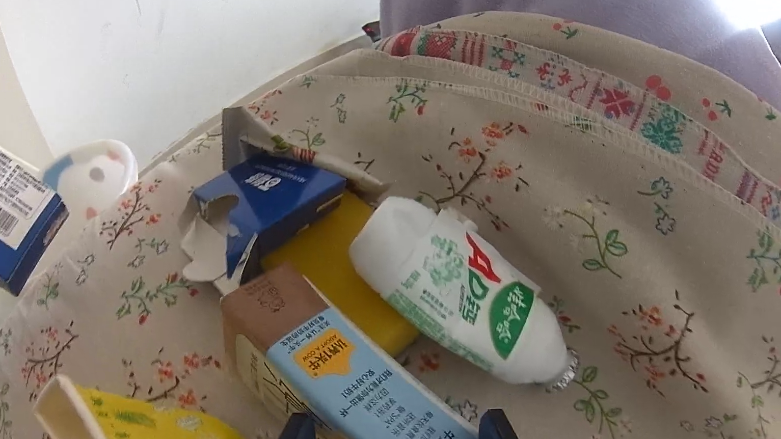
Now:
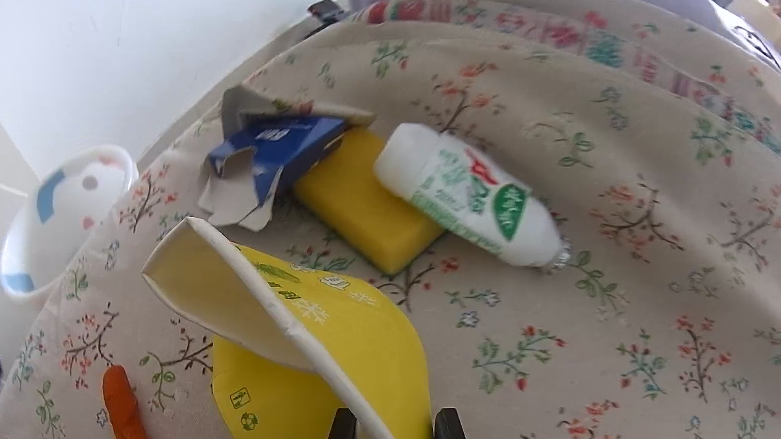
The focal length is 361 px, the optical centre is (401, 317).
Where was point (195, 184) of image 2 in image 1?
[180, 214]
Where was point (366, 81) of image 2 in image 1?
[376, 123]
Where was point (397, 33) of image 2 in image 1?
[420, 71]
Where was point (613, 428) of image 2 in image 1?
out of view
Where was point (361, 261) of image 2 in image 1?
hidden
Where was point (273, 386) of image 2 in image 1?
out of view
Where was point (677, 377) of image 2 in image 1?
out of view
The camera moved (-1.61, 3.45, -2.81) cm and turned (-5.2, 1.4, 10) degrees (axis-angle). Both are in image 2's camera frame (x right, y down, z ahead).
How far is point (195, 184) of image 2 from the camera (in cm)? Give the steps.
In image 1: (180, 214)
Lens distortion: too large to triangulate
Depth ~ 22.1 cm
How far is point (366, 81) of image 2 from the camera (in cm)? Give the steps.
In image 1: (376, 123)
Lens distortion: too large to triangulate
Depth ~ 20.6 cm
